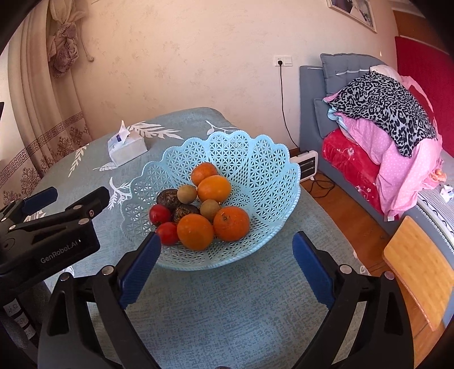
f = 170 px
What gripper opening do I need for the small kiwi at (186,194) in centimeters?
2.5
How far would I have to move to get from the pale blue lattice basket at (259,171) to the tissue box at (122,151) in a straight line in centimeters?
32.1
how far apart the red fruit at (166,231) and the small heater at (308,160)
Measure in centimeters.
126.6
